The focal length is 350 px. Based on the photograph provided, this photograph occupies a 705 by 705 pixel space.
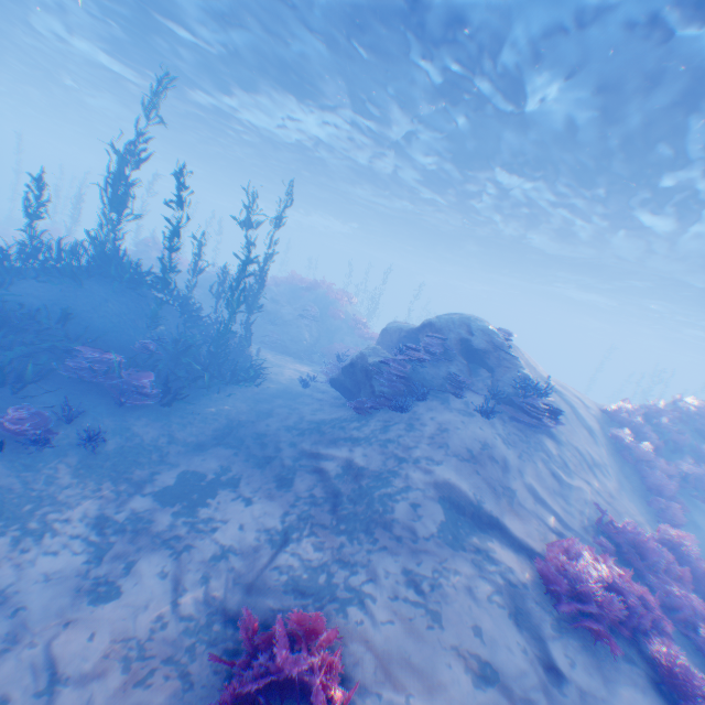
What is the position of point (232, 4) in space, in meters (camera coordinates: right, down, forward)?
(-4.33, -12.60, 12.78)

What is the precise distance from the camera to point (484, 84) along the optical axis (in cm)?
1253

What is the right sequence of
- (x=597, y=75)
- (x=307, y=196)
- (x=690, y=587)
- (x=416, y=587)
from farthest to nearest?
(x=307, y=196), (x=597, y=75), (x=690, y=587), (x=416, y=587)

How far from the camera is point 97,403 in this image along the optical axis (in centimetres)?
897

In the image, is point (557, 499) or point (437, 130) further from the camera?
point (437, 130)

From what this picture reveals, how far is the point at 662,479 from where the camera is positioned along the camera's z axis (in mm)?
10641

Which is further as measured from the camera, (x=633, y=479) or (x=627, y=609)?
(x=633, y=479)

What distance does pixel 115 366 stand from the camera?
9.62 metres

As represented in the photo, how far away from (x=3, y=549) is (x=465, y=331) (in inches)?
453

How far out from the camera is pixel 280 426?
9.61 meters

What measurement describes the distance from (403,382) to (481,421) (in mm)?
2339

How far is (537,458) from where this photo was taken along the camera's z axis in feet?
29.0

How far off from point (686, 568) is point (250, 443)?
986cm

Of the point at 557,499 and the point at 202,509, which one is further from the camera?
the point at 557,499

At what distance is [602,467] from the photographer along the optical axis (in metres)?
10.0

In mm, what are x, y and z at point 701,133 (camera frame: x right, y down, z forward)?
(11366, -7129, 11492)

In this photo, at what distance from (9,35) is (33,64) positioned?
166 inches

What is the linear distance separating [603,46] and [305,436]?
13.3 m

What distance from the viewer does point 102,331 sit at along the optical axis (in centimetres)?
1041

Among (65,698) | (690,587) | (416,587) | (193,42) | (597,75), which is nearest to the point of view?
(65,698)

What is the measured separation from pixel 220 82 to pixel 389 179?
1154cm

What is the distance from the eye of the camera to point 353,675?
4.46 meters

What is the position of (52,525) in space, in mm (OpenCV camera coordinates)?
(-5186, 2997, 6090)
